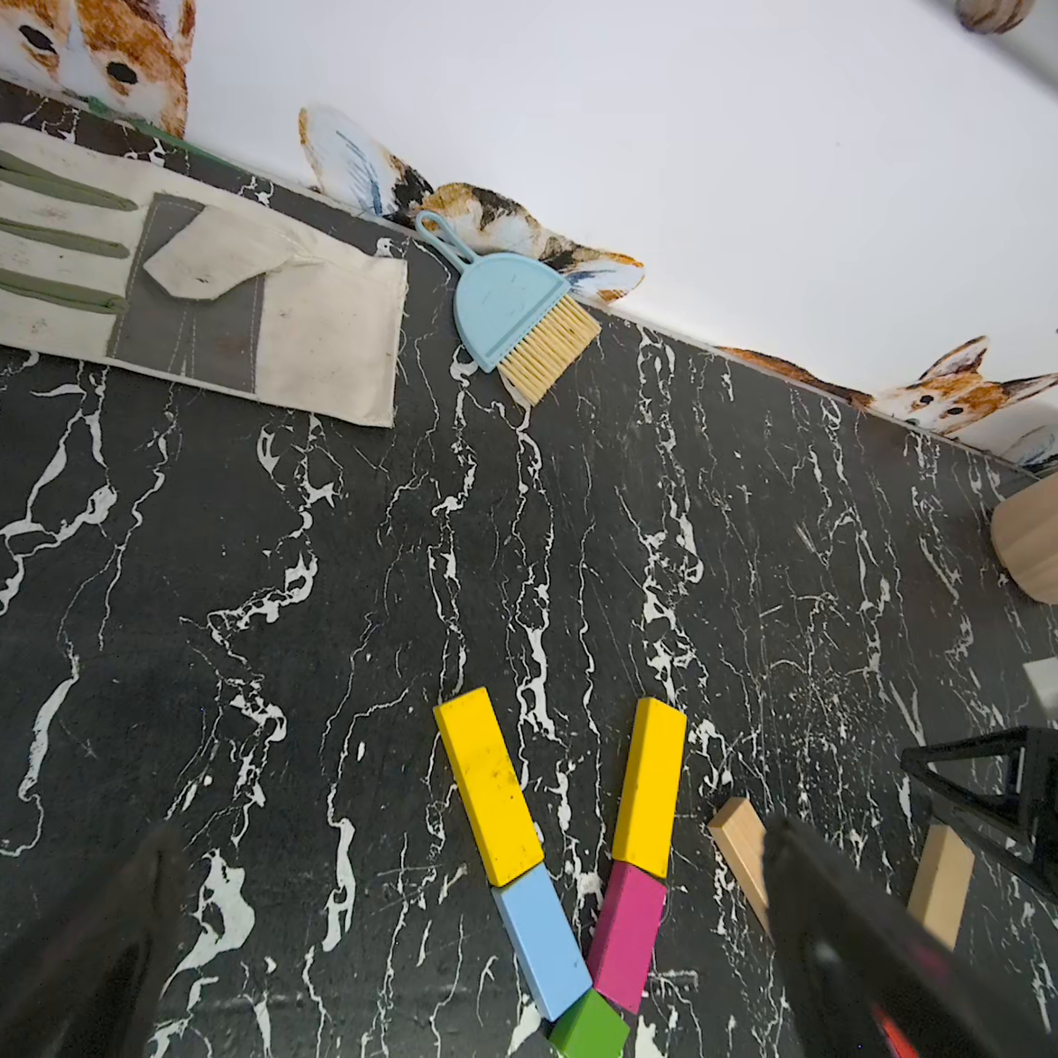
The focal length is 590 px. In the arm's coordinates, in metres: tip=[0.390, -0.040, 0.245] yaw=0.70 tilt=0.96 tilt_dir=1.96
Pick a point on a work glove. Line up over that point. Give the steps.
Work glove: pixel (259, 310)
Where the gripper would land: (290, 818)
Offset right in the picture ≈ -0.053 m
Offset up in the picture ≈ 0.268 m
Picture right, in the arm's axes = (cos(yaw), sin(yaw)) = (cos(0.70), sin(0.70)) = (0.765, 0.644)
Picture up, in the arm's axes = (-sin(yaw), cos(yaw)) = (-0.644, 0.765)
Move = offset right · picture right + offset up · picture up = -0.053 · (0.765, 0.644) + 0.268 · (-0.644, 0.765) = (-0.213, 0.171) m
Target = tip + move = (0.390, -0.040) + (-0.213, 0.171) = (0.177, 0.131) m
Distance to move = √((-0.213)² + 0.171²) = 0.273 m
Lined up already (within 0.02 m)? 0.273 ≥ 0.02, so no
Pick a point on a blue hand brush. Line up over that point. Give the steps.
Blue hand brush: pixel (524, 328)
Where the gripper would land: (290, 818)
Offset right in the picture ≈ 0.128 m
Offset up in the picture ≈ 0.308 m
Picture right, in the arm's axes = (cos(yaw), sin(yaw)) = (cos(0.70), sin(0.70)) = (0.765, 0.644)
Picture up, in the arm's axes = (-sin(yaw), cos(yaw)) = (-0.644, 0.765)
Move = offset right · picture right + offset up · picture up = 0.128 · (0.765, 0.644) + 0.308 · (-0.644, 0.765) = (-0.100, 0.318) m
Target = tip + move = (0.390, -0.040) + (-0.100, 0.318) = (0.290, 0.278) m
Distance to move = √((-0.100)² + 0.318²) = 0.333 m
Lined up already (within 0.02 m)? 0.333 ≥ 0.02, so no
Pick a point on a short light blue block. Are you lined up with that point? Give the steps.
Short light blue block: pixel (529, 905)
Where the gripper would land: (290, 818)
Offset right in the picture ≈ 0.120 m
Offset up in the picture ≈ -0.039 m
Picture right, in the arm's axes = (cos(yaw), sin(yaw)) = (cos(0.70), sin(0.70)) = (0.765, 0.644)
Picture up, in the arm's axes = (-sin(yaw), cos(yaw)) = (-0.644, 0.765)
Move = offset right · picture right + offset up · picture up = 0.120 · (0.765, 0.644) + (-0.039) · (-0.644, 0.765) = (0.117, 0.047) m
Target = tip + move = (0.390, -0.040) + (0.117, 0.047) = (0.507, 0.007) m
Distance to move = √(0.117² + 0.047²) = 0.126 m
Lined up (within 0.02 m)? 0.126 ≥ 0.02, so no
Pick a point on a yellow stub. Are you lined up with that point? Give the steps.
Yellow stub: pixel (488, 784)
Where the gripper would land: (290, 818)
Offset right in the picture ≈ 0.097 m
Offset up in the picture ≈ 0.015 m
Picture right, in the arm's axes = (cos(yaw), sin(yaw)) = (cos(0.70), sin(0.70)) = (0.765, 0.644)
Picture up, in the arm's axes = (-sin(yaw), cos(yaw)) = (-0.644, 0.765)
Move = offset right · picture right + offset up · picture up = 0.097 · (0.765, 0.644) + 0.015 · (-0.644, 0.765) = (0.065, 0.074) m
Target = tip + move = (0.390, -0.040) + (0.065, 0.074) = (0.455, 0.034) m
Distance to move = √(0.065² + 0.074²) = 0.098 m
Lined up (within 0.02 m)? 0.098 ≥ 0.02, so no
